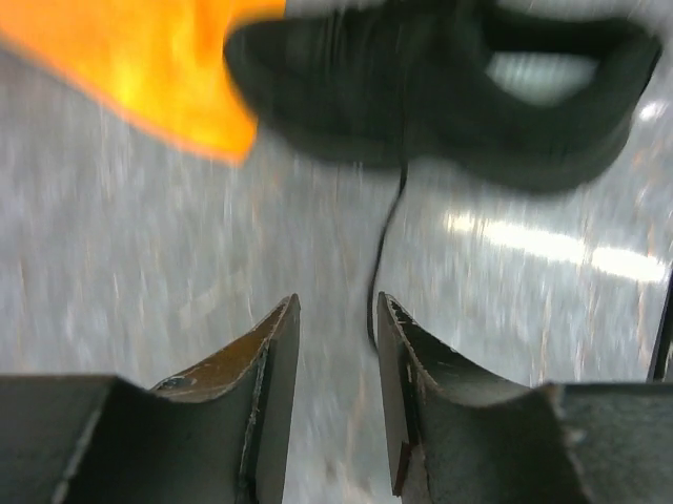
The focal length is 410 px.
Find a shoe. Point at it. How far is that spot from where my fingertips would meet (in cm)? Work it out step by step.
Where the fingertips would meet: at (337, 304), depth: about 14.9 cm
Shoe: at (380, 86), depth: about 24.2 cm
Forward = object depth - fingertip depth = 24.2 - 14.9 = 9.3 cm
Right of the fingertips: about 2.4 cm
Down from the fingertips: about -11.7 cm
Straight-line distance = sqrt(forward^2 + right^2 + down^2) = sqrt(9.3^2 + 2.4^2 + (-11.7)^2) = 15.1 cm
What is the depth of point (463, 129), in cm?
23.9
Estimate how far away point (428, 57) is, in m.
0.222
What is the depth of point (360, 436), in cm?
29.3
